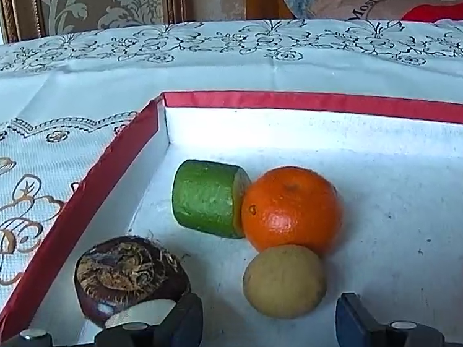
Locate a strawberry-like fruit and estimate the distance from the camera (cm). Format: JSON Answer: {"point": null, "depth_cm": null}
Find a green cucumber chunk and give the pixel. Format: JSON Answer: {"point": [206, 198]}
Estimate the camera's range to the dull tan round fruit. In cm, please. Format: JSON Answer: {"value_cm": 16.5}
